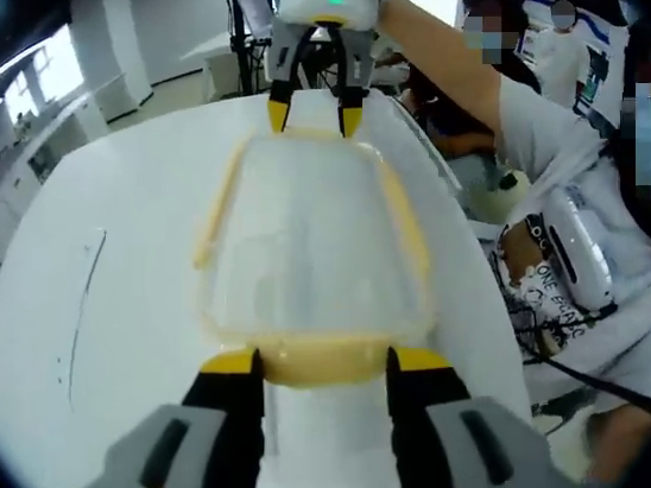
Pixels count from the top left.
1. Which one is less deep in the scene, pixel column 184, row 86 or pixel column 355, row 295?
pixel column 355, row 295
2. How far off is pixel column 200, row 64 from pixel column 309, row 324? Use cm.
490 centimeters
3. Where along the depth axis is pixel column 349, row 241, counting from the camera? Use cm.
23 centimeters
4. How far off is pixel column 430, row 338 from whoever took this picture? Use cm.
22 centimeters
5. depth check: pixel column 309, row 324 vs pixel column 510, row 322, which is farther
pixel column 510, row 322
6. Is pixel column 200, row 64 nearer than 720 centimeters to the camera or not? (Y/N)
Y
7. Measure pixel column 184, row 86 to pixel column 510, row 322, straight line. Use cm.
452 centimeters
